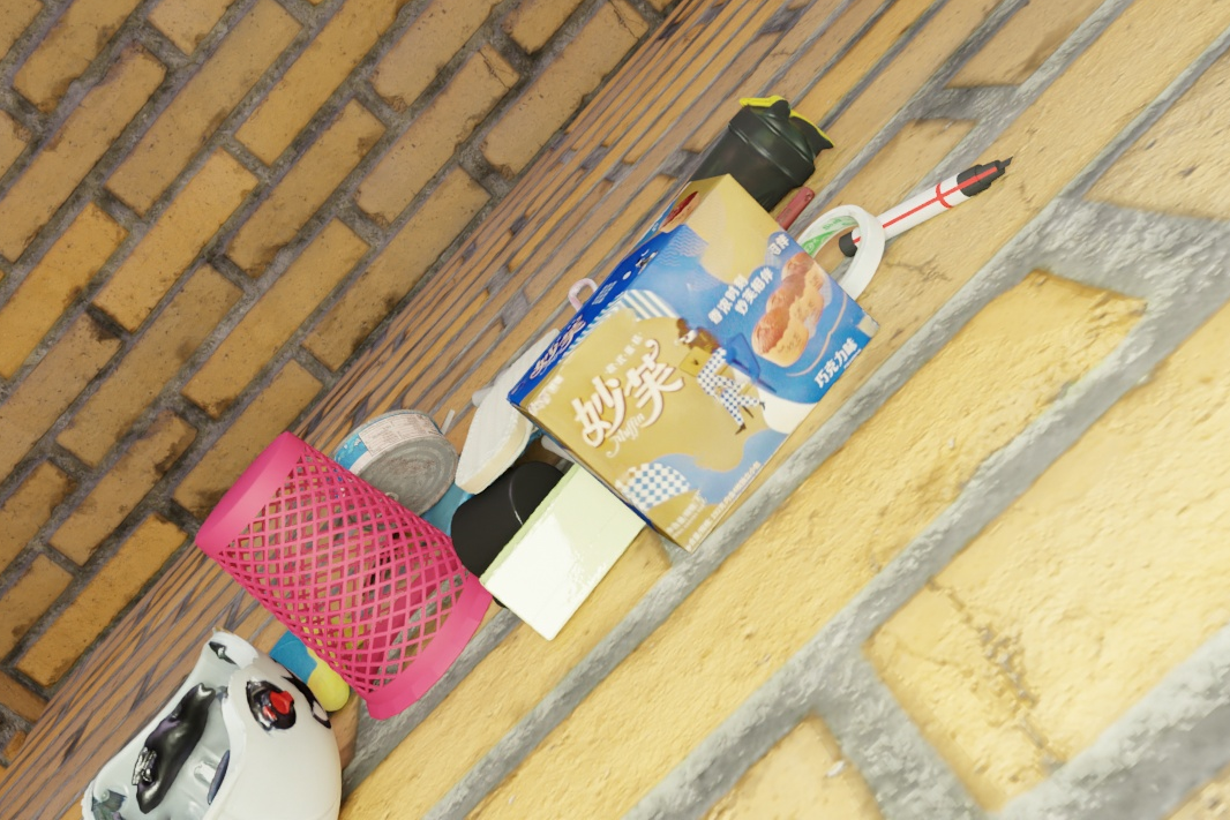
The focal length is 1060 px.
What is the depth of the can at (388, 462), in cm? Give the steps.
Edges: (360, 425), (451, 485)
True size ≈ 11.1 cm
Size in pixels = √((451 - 360)² + (485 - 425)²) = 109 px
Depth = focal length · true size / size in pixels = 1060 · 11.1 / 109 = 107.9 cm
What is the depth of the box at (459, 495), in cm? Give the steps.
Edges: (535, 429), (442, 531)
True size ≈ 15.2 cm
Size in pixels = √((535 - 442)² + (531 - 429)²) = 138 px
Depth = focal length · true size / size in pixels = 1060 · 15.2 / 138 = 116.8 cm
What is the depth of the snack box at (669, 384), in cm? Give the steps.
Edges: (801, 243), (600, 480)
True size ≈ 21.2 cm
Size in pixels = √((801 - 600)² + (480 - 243)²) = 311 px
Depth = focal length · true size / size in pixels = 1060 · 21.2 / 311 = 72.3 cm
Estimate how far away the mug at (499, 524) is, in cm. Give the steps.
Edges: (546, 462), (463, 565)
True size ≈ 11.1 cm
Size in pixels = √((546 - 463)² + (565 - 462)²) = 132 px
Depth = focal length · true size / size in pixels = 1060 · 11.1 / 132 = 89.1 cm
